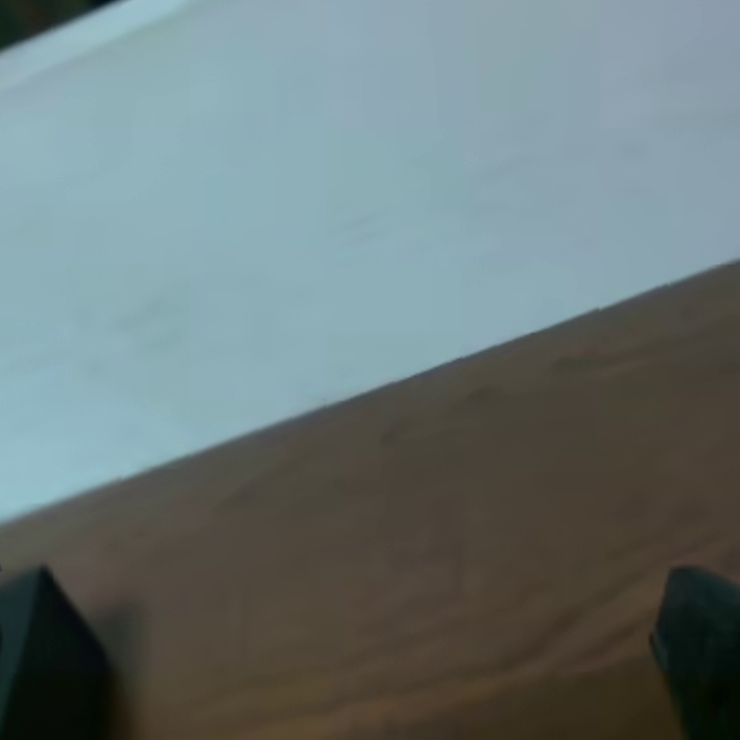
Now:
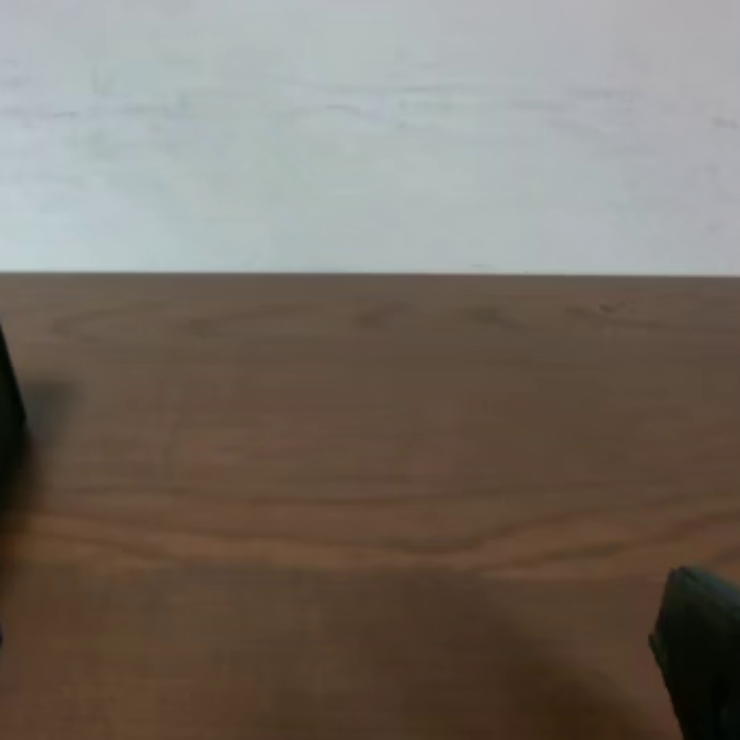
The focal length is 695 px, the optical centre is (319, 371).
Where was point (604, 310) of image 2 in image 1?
[594, 352]
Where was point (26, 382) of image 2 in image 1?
[95, 619]
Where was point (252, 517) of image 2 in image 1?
[333, 686]
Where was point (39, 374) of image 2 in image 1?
[103, 606]
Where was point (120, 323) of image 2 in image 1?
[161, 523]
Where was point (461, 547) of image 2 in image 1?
[532, 651]
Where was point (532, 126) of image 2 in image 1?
[463, 216]
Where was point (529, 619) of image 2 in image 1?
[618, 708]
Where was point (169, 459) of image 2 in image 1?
[242, 651]
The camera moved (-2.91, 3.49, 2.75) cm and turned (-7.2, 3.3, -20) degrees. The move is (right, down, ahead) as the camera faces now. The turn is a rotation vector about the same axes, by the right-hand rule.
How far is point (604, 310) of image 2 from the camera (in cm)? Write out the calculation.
Same point in image 1: (594, 352)
Lens distortion: small
With the camera's turn undone = (594, 352) rotated by (7.2, -3.3, 20) degrees = (555, 354)
Disparity in x = 555 - 604 = -49 px
Pixels from centre = 555 - 319 = 236 px
Depth = (focal length * move right - pixels from centre * move ahead) / disparity = (695 * (-2.91) - 236 * 2.75) / (-49) = (-2022.45 - 649) / (-49) = -2671.45 / (-49) = 54.5 cm
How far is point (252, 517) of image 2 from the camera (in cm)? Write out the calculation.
Same point in image 1: (333, 686)
Lens distortion: small
With the camera's turn undone = (333, 686) rotated by (7.2, -3.3, 20) degrees = (205, 569)
Disparity in y = 569 - 517 = 52 px
Pixels from centre = 569 - 371 = 198 px
Depth = (focal length * move down - pixels from centre * move ahead) / disparity = (695 * 3.49 - 198 * 2.75) / 52 = (2425.55 - 544.5) / 52 = 1881.05 / 52 = 36.2 cm
